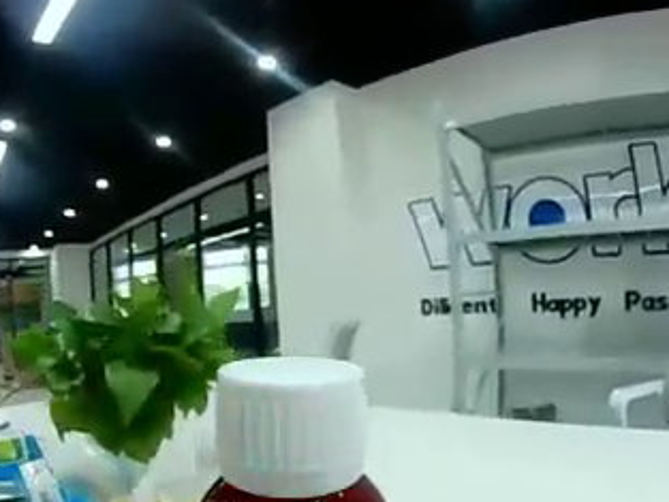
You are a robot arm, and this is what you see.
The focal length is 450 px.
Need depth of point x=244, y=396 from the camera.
Around 0.08 m.

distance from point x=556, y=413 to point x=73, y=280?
Around 6.36 m.

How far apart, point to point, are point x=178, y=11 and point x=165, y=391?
Around 2.64 m.

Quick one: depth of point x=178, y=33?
Around 2.63 m.

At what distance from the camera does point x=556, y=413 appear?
Around 2.09 m.

